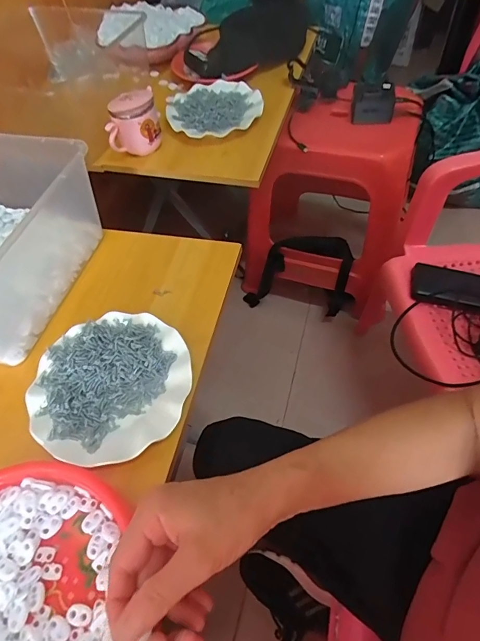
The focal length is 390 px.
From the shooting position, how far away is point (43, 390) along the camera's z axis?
0.449m

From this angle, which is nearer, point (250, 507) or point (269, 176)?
point (250, 507)

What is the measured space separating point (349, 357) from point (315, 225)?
0.475 meters

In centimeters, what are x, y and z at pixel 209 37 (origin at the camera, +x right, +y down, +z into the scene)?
(-6.4, -59.1, 82.0)

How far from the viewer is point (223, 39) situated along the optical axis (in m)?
0.834

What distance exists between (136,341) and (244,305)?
663mm

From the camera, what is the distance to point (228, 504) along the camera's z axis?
26.3 centimetres

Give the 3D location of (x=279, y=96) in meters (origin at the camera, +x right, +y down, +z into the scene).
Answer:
(0.077, -0.432, 0.756)

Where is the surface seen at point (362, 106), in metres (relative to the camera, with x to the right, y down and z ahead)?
(0.232, -0.406, 0.744)

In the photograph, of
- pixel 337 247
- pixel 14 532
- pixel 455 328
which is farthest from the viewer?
pixel 337 247

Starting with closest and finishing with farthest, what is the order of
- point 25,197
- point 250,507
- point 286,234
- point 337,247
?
point 250,507
point 25,197
point 337,247
point 286,234

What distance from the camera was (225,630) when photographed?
0.792 meters

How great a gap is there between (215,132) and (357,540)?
0.661m

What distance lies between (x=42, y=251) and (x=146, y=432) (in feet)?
1.037

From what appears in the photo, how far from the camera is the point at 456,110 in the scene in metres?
1.007

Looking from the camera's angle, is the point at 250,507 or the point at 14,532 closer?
the point at 250,507

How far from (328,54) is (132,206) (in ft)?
2.277

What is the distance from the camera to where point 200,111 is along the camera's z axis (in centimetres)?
73.8

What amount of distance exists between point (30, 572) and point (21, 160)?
0.506 m

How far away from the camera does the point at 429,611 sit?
1.147 feet

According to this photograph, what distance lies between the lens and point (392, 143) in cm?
73.3

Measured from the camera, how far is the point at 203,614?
0.863 feet
